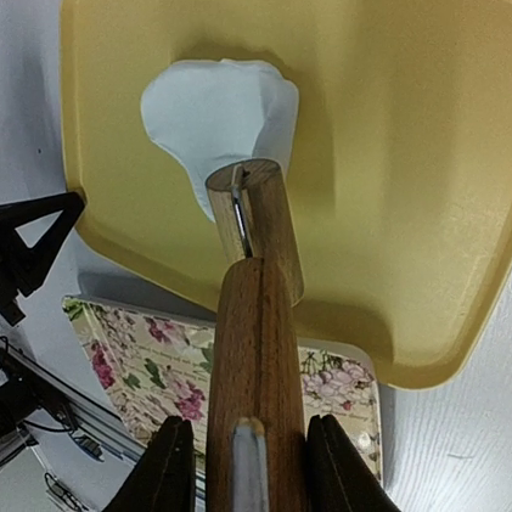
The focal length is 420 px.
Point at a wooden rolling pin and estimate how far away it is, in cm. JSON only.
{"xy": [256, 377], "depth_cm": 9.4}
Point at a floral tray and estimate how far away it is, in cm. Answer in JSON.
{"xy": [152, 359], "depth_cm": 33.8}
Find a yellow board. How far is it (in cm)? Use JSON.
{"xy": [431, 71], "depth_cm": 17.1}
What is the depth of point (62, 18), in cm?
26.0
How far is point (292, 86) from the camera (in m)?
0.198
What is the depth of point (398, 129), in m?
0.189
